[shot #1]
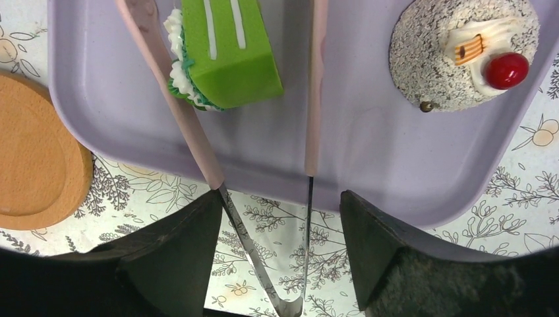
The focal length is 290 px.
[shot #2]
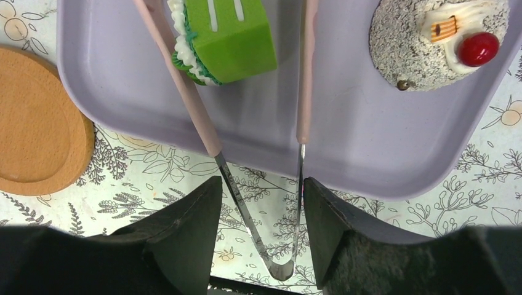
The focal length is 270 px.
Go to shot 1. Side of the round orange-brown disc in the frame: left.
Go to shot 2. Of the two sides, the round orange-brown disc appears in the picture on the left.
